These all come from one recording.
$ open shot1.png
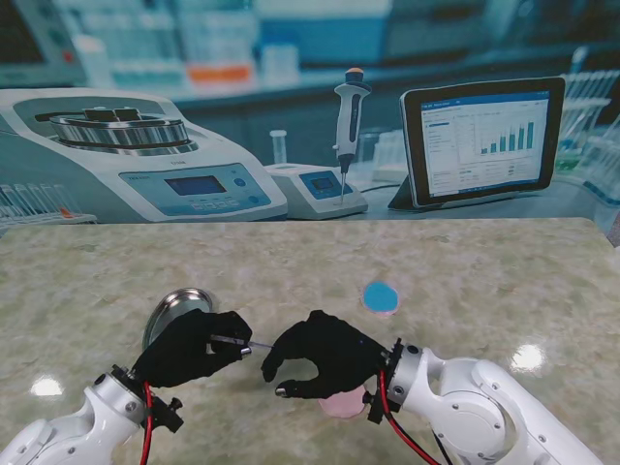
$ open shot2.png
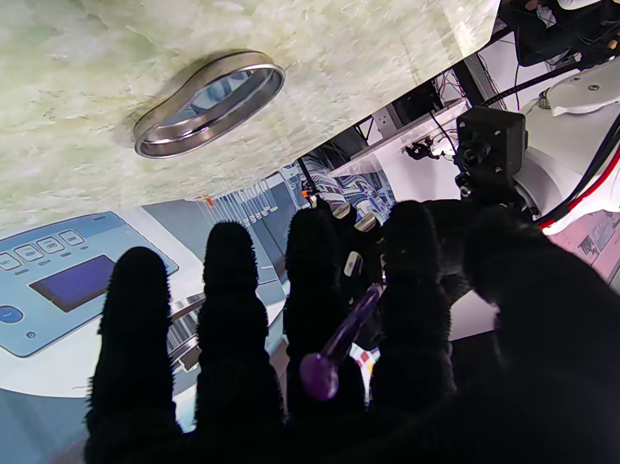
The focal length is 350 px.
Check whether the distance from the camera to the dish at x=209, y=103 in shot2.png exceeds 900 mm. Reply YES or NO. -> NO
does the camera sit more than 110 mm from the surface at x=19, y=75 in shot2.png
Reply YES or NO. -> YES
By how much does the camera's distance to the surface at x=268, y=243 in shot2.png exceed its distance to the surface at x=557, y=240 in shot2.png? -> ~356 mm
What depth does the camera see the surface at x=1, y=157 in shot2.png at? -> ~330 mm
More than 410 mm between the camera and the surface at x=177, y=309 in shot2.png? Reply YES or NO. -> YES
